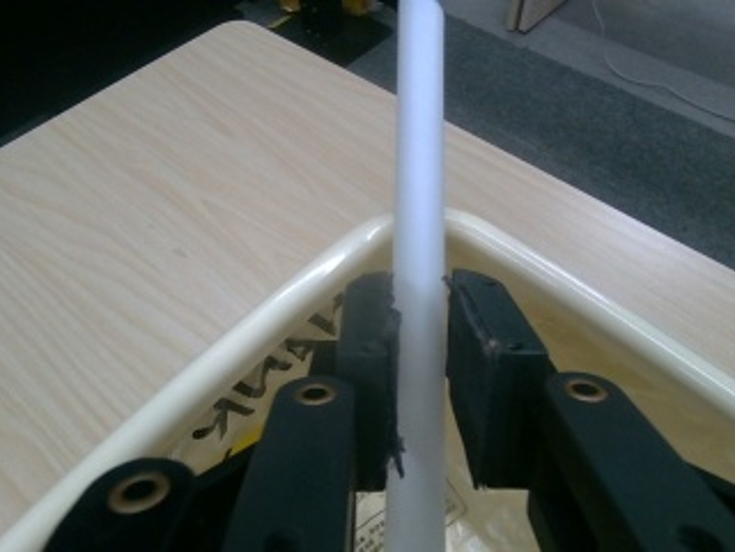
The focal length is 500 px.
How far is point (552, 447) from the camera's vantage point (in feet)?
0.21

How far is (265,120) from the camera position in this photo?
37.9cm

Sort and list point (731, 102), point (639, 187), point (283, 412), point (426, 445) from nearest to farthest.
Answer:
1. point (283, 412)
2. point (426, 445)
3. point (639, 187)
4. point (731, 102)

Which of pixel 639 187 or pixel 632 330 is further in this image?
pixel 639 187

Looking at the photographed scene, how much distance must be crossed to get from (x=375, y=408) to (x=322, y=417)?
0.01 meters

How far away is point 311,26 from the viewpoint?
143.2 centimetres

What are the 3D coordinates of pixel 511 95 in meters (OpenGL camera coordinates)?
(0.387, 0.485, -1.336)

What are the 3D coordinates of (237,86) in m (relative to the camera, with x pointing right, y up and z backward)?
(-0.104, 0.153, -0.403)

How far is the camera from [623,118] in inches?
50.40

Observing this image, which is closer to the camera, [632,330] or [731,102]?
[632,330]

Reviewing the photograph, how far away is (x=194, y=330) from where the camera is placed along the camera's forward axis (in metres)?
0.29

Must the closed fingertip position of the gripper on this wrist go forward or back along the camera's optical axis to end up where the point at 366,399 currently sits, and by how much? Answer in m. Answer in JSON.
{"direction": "back", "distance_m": 0.037}

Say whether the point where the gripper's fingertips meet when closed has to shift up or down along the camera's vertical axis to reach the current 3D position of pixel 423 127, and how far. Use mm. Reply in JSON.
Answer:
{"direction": "up", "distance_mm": 42}

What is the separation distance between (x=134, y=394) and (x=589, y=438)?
260mm

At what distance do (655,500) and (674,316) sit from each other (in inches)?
10.70

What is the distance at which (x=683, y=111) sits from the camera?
1.29 metres

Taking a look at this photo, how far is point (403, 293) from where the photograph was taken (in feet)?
0.34

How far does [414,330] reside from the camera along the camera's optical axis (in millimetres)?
98

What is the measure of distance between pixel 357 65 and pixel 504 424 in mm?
1453

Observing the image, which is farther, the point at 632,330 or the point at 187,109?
the point at 187,109

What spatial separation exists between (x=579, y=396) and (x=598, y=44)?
1.68 meters

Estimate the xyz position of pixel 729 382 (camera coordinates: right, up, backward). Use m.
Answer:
(0.079, -0.023, -0.107)

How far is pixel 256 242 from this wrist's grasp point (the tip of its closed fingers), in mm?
222

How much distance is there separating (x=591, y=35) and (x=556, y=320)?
165.6cm

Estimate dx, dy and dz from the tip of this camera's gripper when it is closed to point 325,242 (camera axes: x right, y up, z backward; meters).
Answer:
(-0.037, 0.027, -0.204)

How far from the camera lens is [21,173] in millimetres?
358

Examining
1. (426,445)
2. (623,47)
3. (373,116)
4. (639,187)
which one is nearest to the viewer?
(426,445)
